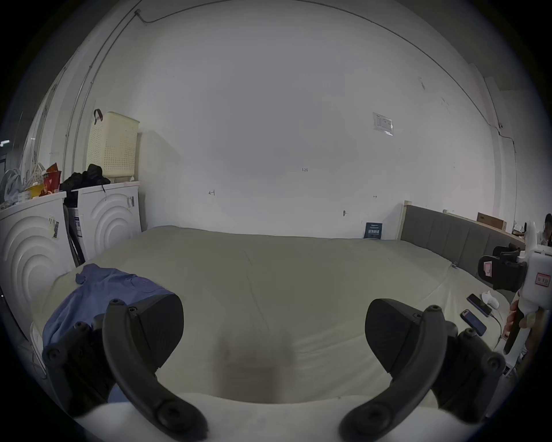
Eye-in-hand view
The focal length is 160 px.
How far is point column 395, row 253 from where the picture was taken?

83 centimetres

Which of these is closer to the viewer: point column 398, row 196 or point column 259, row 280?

point column 259, row 280

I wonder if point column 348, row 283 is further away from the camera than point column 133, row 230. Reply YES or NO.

NO

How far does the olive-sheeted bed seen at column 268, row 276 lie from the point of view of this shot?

60 centimetres

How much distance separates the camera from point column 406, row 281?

53 centimetres

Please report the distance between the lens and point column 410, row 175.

113 centimetres

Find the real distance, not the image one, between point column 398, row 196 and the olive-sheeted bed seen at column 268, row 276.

131 centimetres

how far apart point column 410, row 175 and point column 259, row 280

154 centimetres

